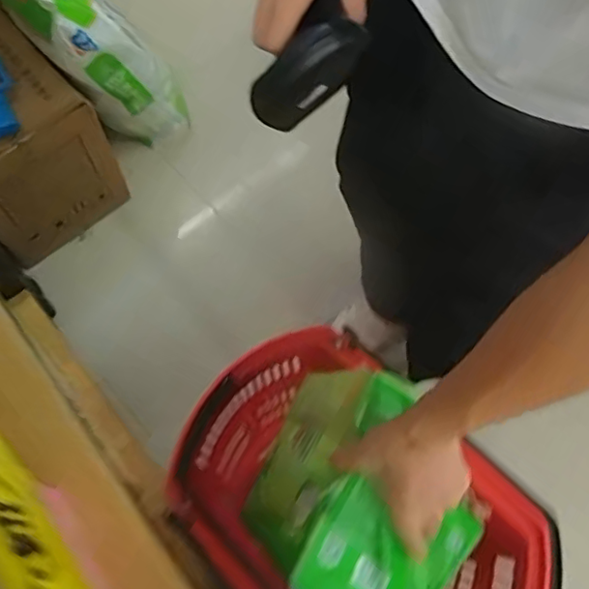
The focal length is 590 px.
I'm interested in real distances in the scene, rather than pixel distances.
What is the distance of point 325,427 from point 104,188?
0.796 meters

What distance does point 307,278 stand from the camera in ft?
4.894

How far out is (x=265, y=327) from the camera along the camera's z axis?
4.899 ft

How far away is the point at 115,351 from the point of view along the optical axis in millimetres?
1358

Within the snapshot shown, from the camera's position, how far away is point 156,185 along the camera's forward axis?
4.395ft

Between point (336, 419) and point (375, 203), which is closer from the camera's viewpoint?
point (336, 419)

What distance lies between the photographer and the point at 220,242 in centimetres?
144.2

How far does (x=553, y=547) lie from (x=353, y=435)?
1.115 feet

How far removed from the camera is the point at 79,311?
1295 millimetres

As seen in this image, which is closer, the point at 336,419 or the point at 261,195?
the point at 336,419

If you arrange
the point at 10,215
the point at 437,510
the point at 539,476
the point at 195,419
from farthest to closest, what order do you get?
the point at 539,476 → the point at 10,215 → the point at 195,419 → the point at 437,510

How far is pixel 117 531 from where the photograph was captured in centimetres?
61.9

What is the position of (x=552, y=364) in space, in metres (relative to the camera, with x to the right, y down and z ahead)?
(0.162, 0.040, 0.387)

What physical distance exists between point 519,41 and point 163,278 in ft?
3.626

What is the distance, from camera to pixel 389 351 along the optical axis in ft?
3.872

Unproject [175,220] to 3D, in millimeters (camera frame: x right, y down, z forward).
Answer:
(-287, -185, 1387)

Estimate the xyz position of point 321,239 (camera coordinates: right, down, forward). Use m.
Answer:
(0.066, -0.148, 1.486)

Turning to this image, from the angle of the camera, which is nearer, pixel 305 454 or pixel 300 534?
pixel 300 534

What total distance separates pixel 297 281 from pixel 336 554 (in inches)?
38.15

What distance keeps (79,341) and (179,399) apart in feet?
0.873

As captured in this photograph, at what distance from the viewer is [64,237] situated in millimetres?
1207

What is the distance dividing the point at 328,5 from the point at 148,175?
97.8cm

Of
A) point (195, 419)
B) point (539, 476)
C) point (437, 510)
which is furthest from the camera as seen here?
point (539, 476)
